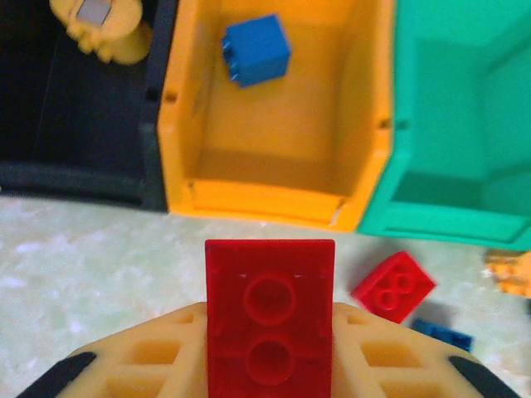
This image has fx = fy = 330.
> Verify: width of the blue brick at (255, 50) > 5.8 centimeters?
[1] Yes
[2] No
[2]
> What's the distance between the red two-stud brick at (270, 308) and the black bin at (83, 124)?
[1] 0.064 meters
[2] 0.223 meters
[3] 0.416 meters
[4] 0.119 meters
[2]
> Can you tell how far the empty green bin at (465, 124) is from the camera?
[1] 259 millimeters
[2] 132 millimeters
[1]
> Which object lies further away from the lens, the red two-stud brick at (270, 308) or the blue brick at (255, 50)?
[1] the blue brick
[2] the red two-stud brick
[1]
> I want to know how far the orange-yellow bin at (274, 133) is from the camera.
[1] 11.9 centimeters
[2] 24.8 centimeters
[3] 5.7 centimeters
[2]
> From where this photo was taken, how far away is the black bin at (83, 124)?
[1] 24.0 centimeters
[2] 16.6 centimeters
[1]
